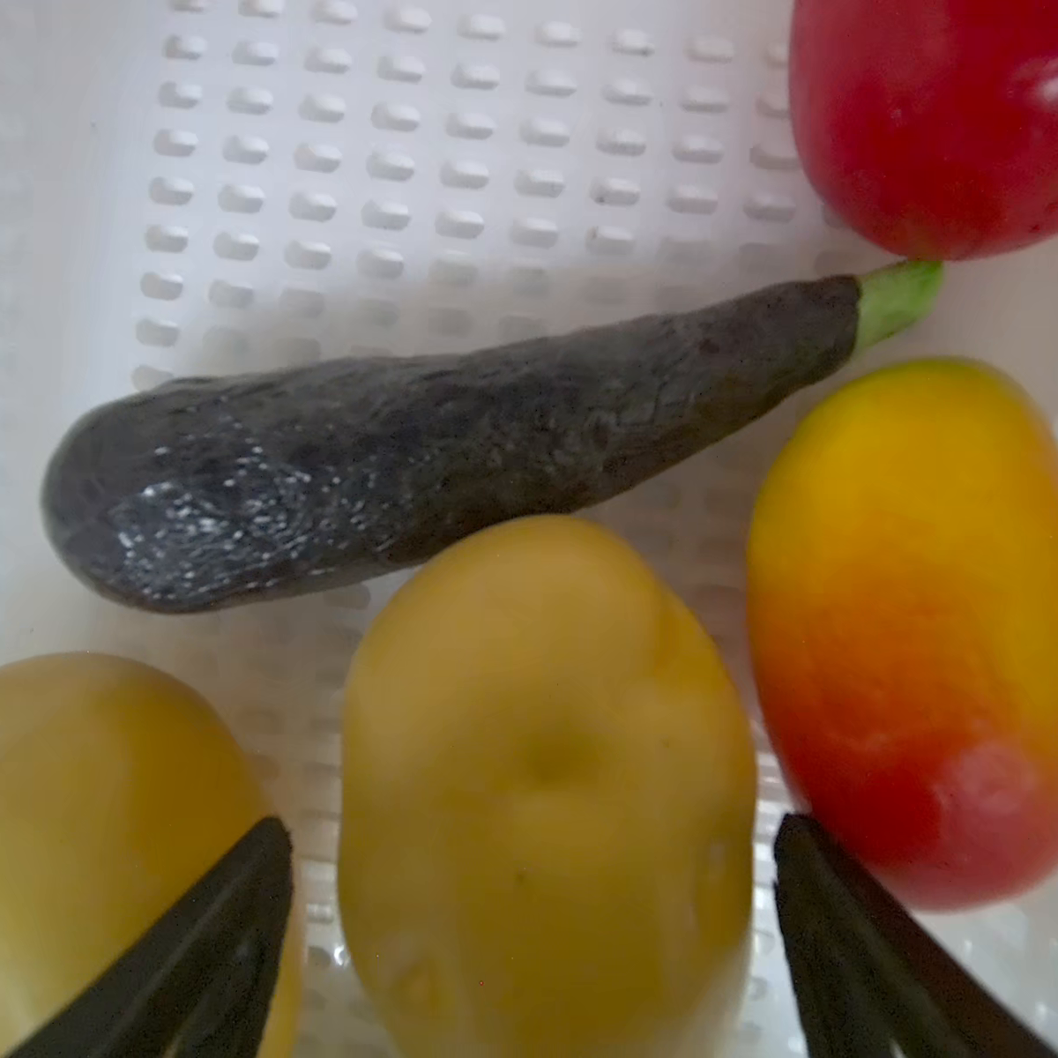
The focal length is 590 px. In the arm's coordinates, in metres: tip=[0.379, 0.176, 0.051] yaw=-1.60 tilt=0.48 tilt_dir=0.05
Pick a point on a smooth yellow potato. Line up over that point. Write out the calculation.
Smooth yellow potato: at (545, 857)
Spot straight below the gripper: (528, 853)
Offset right in the picture ≈ 0.003 m
Offset up in the picture ≈ 0.010 m
Picture right, in the arm's axes = (cos(yaw), sin(yaw)) = (cos(-1.60), sin(-1.60)) = (-0.029, -1.000)
Picture up, in the arm's axes = (-sin(yaw), cos(yaw)) = (1.000, -0.029)
Move = offset right * picture right + offset up * picture up = 0.003 * (-0.029, -1.000) + 0.010 * (1.000, -0.029) = (0.010, -0.003) m
Target = tip + move = (0.379, 0.176) + (0.010, -0.003) = (0.389, 0.173) m
Distance to move = sqrt(0.010^2 + (-0.003)^2) = 0.010 m
Lined up to begin with (within 0.02 m)? 0.010 < 0.02, so yes
